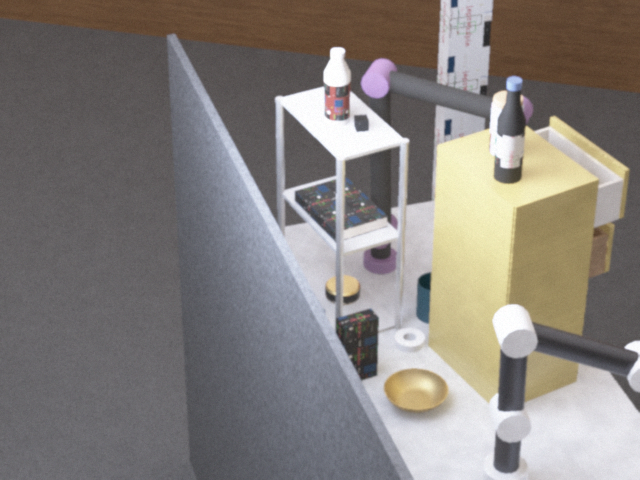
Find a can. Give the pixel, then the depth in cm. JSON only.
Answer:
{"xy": [348, 292], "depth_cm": 407.9}

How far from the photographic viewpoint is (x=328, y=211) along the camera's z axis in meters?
3.922

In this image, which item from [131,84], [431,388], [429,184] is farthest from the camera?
[131,84]

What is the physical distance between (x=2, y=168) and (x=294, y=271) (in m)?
3.045

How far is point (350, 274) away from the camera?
13.786 feet

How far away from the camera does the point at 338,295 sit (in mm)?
3882

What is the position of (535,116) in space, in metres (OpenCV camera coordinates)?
(0.807, -0.462, 6.346)

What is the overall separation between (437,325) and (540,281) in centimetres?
36.2

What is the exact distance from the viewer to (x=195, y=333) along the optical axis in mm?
4314

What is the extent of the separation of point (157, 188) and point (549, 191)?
103.09 inches

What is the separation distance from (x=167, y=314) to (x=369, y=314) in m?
1.627

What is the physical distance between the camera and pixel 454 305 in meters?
3.812

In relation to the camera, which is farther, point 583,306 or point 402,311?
point 402,311

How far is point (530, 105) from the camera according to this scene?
392.3 cm

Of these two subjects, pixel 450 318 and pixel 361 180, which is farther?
pixel 361 180

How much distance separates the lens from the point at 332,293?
4.082 m

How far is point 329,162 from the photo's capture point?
19.915ft

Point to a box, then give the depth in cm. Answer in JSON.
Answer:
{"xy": [360, 341], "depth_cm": 380.4}

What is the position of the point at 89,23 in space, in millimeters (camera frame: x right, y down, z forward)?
(-941, -884, 6919)
